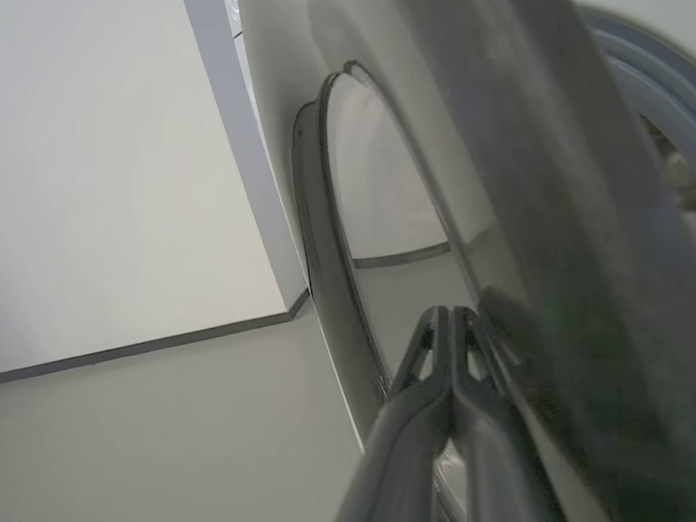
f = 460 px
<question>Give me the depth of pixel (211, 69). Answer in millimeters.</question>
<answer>1538</answer>
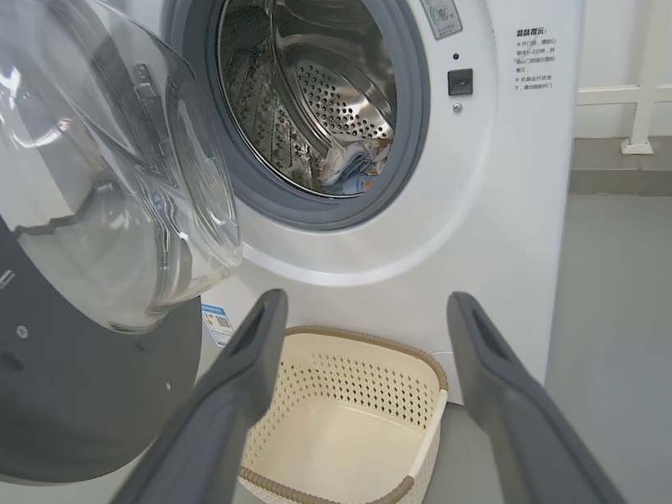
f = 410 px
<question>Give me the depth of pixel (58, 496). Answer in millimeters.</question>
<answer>595</answer>
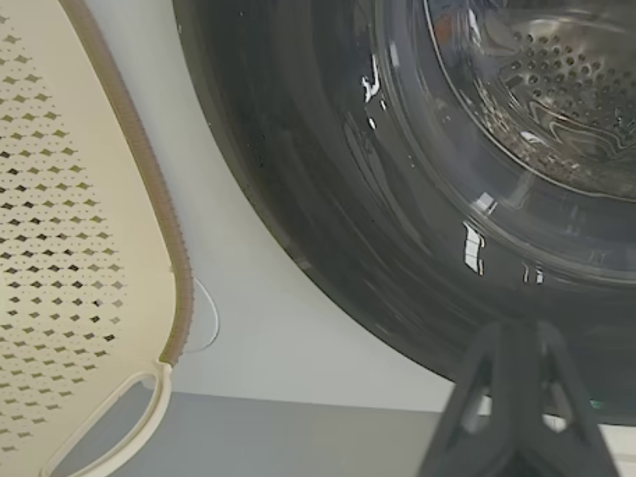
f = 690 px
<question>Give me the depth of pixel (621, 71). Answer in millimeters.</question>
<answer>348</answer>
